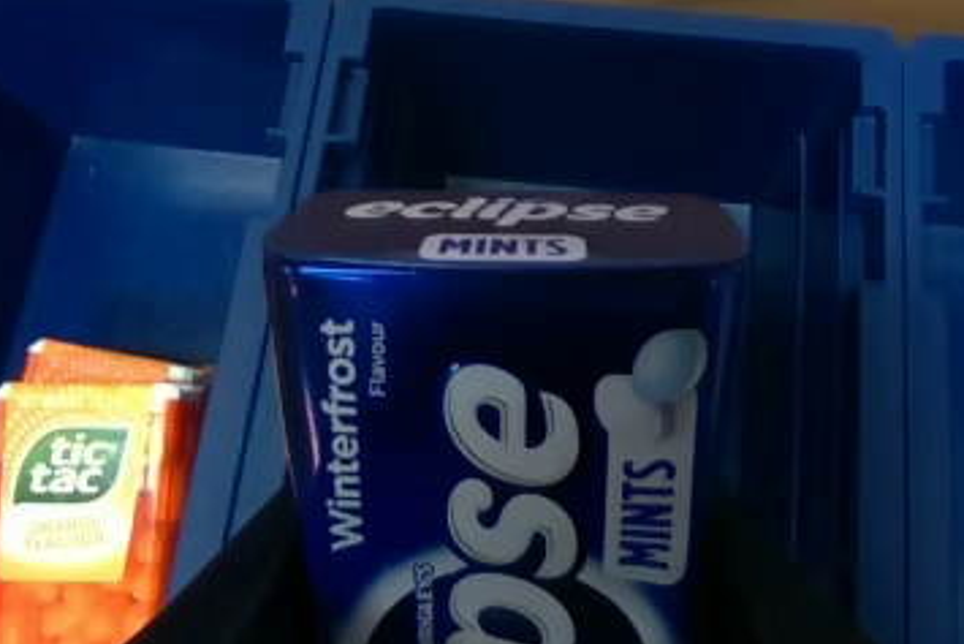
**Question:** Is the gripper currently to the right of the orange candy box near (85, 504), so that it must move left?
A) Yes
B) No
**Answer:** A)

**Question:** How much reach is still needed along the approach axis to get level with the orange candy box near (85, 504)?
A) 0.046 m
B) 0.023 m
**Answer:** A)

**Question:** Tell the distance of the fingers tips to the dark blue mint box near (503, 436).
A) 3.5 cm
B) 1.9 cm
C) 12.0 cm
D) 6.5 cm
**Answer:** A)

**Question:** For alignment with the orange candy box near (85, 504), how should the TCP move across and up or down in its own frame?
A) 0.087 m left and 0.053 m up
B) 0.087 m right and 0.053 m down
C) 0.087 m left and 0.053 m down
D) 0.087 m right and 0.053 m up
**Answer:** C)

